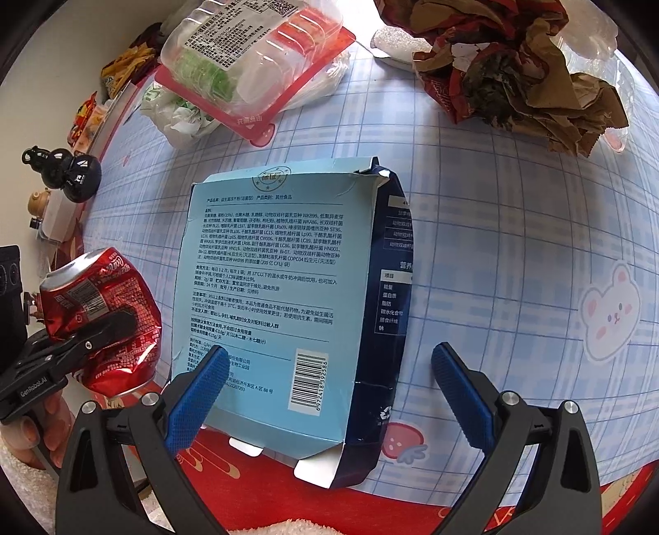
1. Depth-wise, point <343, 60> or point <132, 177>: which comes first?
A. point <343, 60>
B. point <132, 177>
A.
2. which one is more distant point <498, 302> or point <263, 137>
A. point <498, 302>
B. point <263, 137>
B.
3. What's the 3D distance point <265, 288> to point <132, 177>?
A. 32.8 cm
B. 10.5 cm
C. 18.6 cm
A.
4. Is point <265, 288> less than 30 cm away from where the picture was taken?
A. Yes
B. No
A.
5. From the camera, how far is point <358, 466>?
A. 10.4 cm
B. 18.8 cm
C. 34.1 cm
A.
